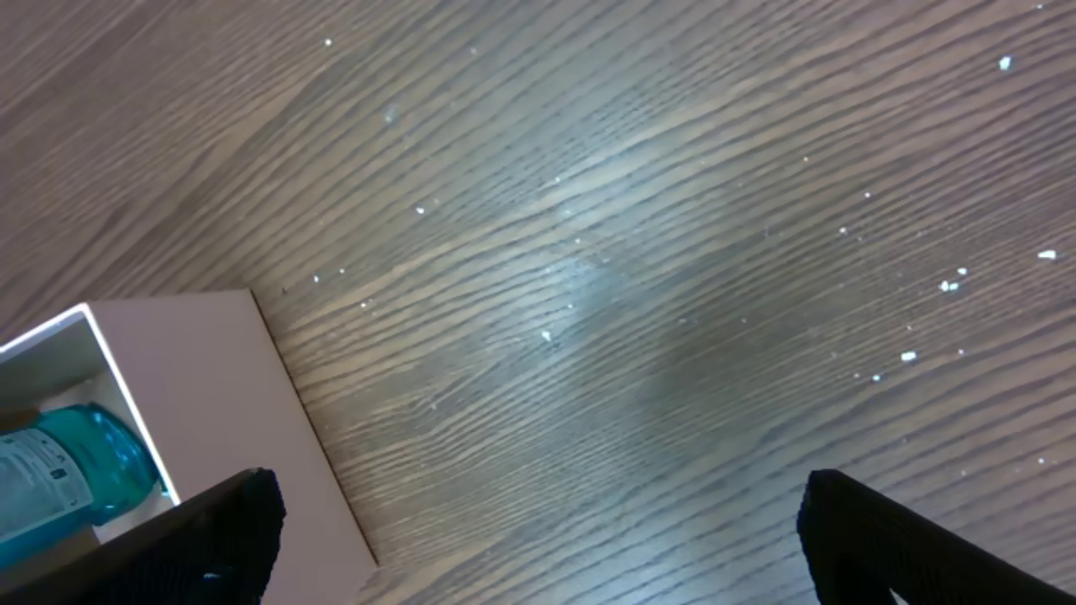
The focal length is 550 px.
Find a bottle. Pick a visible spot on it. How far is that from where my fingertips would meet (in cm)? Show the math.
Where the fingertips would meet: pixel (532, 500), depth ≈ 9.5 cm
Bottle: pixel (76, 462), depth ≈ 31.1 cm
Ahead = object depth − fingertip depth = 31.1 − 9.5 = 21.6 cm
Right of the fingertips ≈ -26.3 cm
Down from the fingertips ≈ 5.9 cm
Straight-line distance = √(ahead² + right² + down²) = √(21.6² + (-26.3)² + 5.9²) = 34.5 cm
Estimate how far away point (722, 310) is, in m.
0.280
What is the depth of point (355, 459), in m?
0.325
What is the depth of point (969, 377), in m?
0.261
